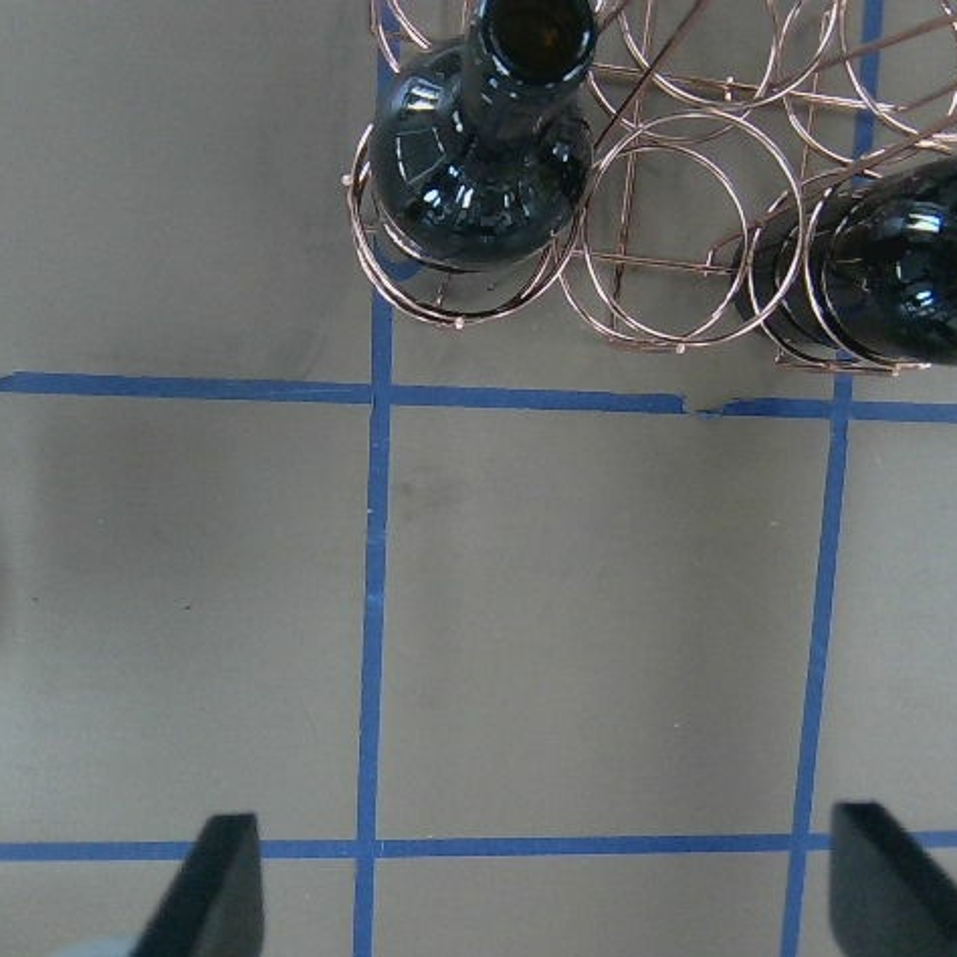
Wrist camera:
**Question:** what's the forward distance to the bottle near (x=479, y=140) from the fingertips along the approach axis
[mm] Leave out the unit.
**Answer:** 110

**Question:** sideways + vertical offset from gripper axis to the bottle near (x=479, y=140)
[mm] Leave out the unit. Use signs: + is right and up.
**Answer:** [-9, 140]

